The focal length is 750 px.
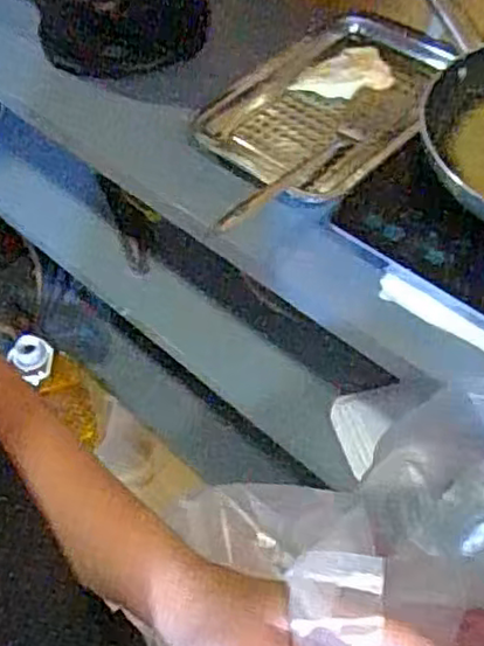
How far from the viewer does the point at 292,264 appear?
80.5 centimetres

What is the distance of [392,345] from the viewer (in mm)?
756

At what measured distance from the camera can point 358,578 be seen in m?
0.37

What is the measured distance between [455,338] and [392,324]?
6.2 centimetres

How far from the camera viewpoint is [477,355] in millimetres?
716

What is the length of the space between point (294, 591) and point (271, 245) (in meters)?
0.49

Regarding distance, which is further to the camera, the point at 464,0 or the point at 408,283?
the point at 464,0

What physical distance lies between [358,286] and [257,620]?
446mm

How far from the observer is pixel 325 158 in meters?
0.82

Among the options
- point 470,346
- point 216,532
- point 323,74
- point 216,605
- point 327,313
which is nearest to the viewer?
point 216,605

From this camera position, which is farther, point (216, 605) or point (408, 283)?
point (408, 283)

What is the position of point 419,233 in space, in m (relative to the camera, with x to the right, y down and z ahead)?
(0.169, -0.088, 0.745)

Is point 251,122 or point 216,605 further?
point 251,122

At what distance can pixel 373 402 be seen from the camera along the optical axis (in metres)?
0.99

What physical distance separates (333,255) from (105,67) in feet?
1.55

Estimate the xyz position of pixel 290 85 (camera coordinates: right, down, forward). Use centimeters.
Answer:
(5.7, -28.4, 89.7)

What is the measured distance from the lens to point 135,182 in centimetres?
87.5

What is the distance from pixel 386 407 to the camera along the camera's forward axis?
97.9cm

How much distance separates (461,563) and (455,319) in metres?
0.24

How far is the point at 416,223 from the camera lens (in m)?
0.74

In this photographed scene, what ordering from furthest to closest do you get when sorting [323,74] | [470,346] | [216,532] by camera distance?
[323,74]
[470,346]
[216,532]

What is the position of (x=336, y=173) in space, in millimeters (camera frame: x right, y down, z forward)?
(97, -157, 794)

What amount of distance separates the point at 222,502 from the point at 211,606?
0.367 feet
